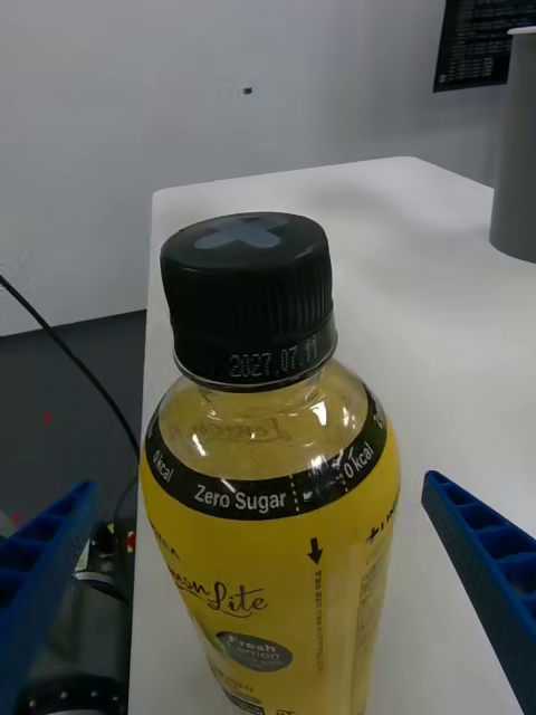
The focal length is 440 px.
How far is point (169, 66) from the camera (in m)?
1.532
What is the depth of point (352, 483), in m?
0.085
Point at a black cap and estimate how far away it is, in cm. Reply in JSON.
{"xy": [248, 293], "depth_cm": 6.8}
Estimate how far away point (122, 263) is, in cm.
186.7
